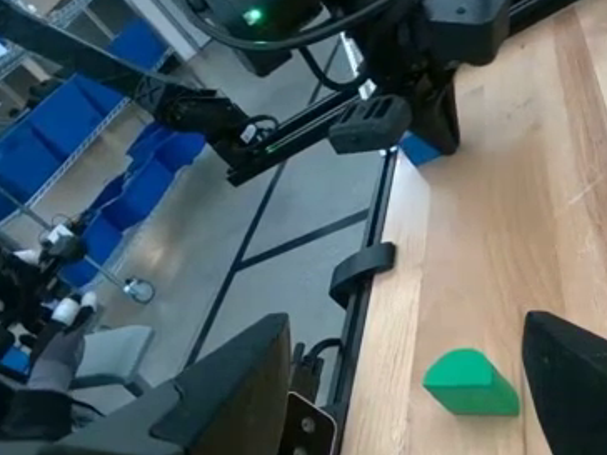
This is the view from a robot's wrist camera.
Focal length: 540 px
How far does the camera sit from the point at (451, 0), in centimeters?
Maybe 34.9 cm.
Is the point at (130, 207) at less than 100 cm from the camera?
No
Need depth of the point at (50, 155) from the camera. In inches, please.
I'd estimate 109.8 in.
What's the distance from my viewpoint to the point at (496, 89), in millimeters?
Roughly 473 mm.
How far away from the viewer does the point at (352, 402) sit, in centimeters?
The depth is 32.9 cm.
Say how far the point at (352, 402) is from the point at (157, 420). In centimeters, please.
Around 28.2 cm, point to point.
